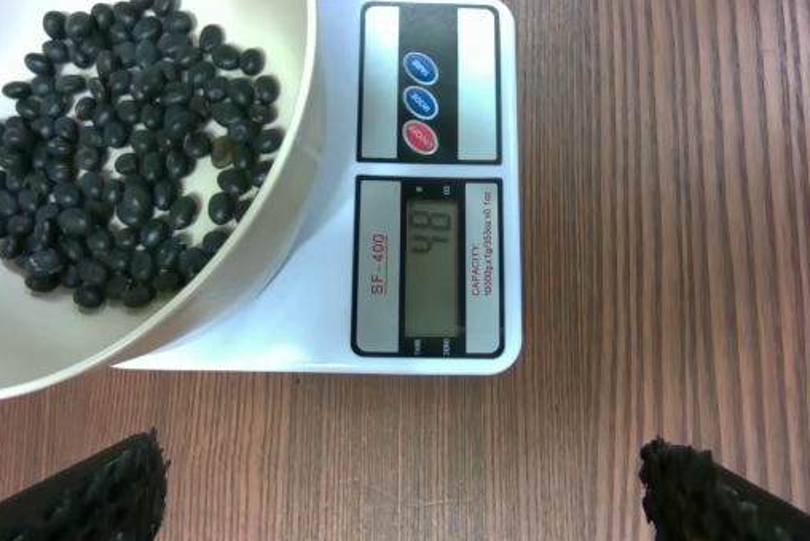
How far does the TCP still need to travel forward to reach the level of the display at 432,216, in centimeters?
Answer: 11.6 cm
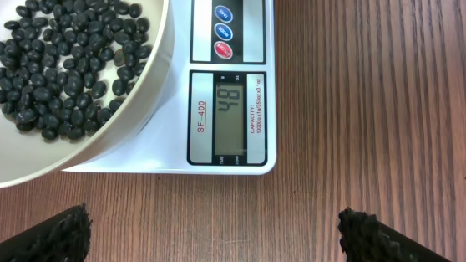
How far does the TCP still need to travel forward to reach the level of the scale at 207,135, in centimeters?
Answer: 9.8 cm
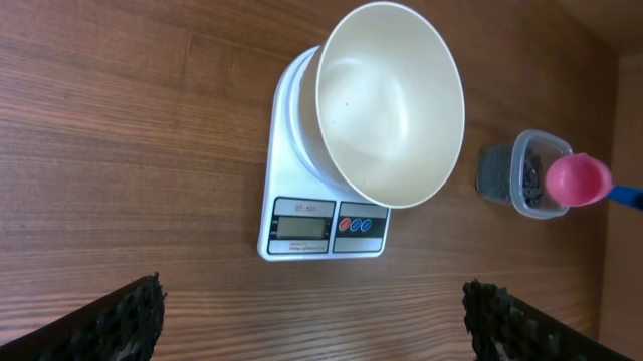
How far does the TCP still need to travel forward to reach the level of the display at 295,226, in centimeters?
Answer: 19.1 cm
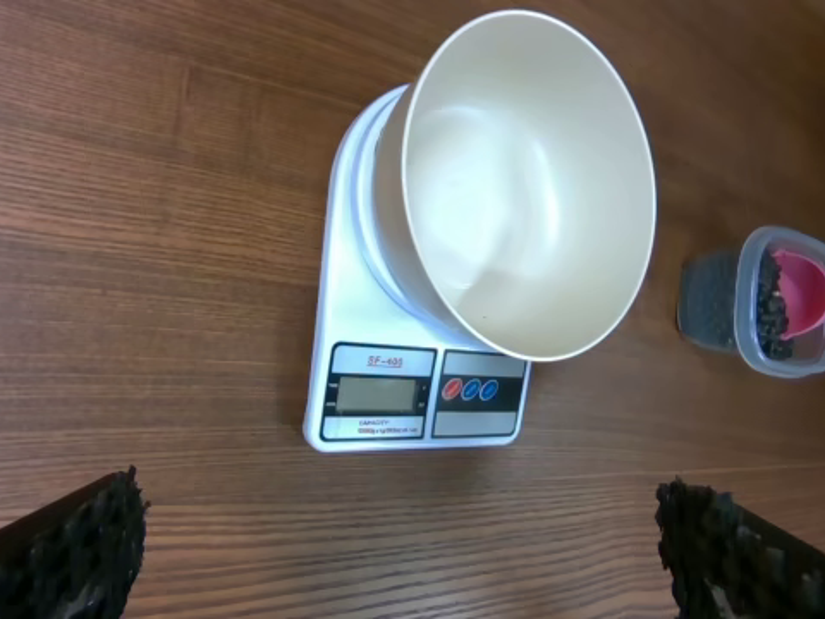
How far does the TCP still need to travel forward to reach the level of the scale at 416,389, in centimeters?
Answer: 20.4 cm
